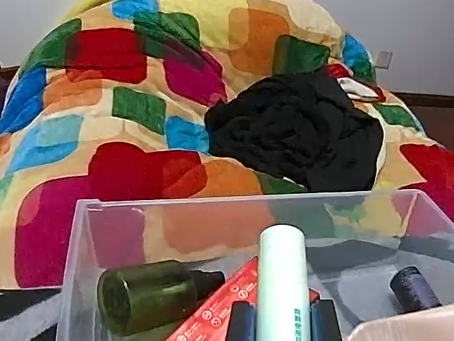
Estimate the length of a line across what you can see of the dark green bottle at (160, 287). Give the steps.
Real span: about 3.8 cm
Opposite edges: (157, 262), (166, 323)
Apparent span = sqrt((166 - 157)^2 + (323 - 262)^2) = 62 px
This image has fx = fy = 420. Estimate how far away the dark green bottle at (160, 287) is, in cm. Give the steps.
Depth = focal length * real span / apparent span = 420 * 3.8 / 62 = 25.7 cm
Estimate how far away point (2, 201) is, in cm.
44.8
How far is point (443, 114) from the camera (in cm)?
224.3
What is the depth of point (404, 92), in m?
2.20
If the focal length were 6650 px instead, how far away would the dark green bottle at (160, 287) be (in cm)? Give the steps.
Depth = focal length * real span / apparent span = 6650 * 3.8 / 62 = 407.6 cm
